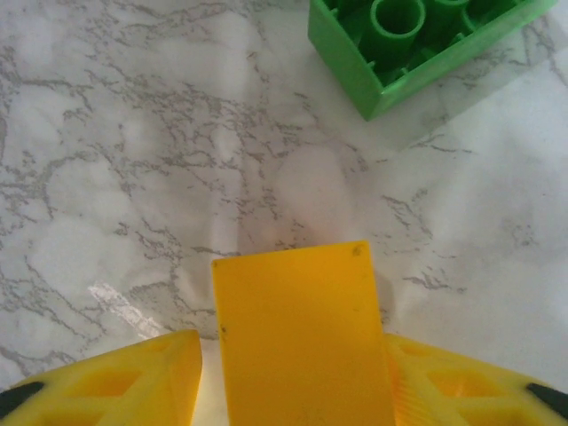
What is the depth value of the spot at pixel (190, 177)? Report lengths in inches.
That's 4.1 inches.
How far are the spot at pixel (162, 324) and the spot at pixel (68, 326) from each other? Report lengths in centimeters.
About 2.7 centimeters.
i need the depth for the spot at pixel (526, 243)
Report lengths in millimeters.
Somewhere near 99 millimeters.
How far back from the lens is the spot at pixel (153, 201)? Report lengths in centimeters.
That's 10.2 centimeters.
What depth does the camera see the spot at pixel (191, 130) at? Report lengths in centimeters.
10.5 centimeters, roughly.
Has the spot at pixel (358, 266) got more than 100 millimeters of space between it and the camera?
No
